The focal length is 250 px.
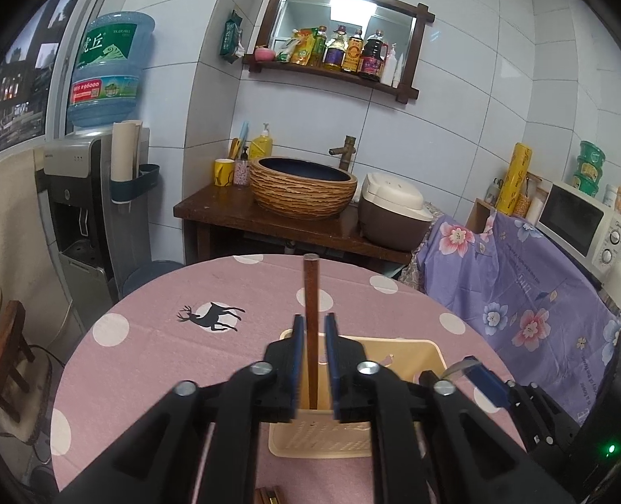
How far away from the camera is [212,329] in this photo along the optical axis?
0.35 m

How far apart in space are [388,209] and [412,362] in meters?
0.52

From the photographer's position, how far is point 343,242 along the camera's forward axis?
29.10 inches

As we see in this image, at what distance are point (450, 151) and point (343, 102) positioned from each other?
562mm

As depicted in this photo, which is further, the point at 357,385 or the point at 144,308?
the point at 144,308

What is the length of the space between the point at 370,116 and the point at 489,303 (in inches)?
37.25

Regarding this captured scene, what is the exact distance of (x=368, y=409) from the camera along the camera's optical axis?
0.194 feet

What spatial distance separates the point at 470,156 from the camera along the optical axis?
0.99 metres

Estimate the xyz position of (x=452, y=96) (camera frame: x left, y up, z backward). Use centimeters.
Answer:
(-66.5, 74.2, -85.6)

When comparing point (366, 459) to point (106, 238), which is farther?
point (106, 238)

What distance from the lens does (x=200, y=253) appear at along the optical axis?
0.82 meters

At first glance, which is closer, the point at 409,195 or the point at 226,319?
the point at 226,319

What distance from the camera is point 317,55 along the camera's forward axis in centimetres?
78.3

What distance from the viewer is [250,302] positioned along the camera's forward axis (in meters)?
0.42

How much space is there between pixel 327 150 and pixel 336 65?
15.75 inches

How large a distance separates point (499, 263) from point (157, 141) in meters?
1.41

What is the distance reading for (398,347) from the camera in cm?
19.9

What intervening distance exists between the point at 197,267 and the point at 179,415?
46.7 centimetres

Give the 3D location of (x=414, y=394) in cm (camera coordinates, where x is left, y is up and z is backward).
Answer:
(-3.3, -4.5, -6.4)

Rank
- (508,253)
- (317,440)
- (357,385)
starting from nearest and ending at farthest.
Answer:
(357,385) → (317,440) → (508,253)

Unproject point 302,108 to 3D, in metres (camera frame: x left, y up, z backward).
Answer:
(0.038, 0.631, -0.960)

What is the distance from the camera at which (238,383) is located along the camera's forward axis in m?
0.07

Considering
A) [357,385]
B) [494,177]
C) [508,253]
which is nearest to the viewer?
[357,385]
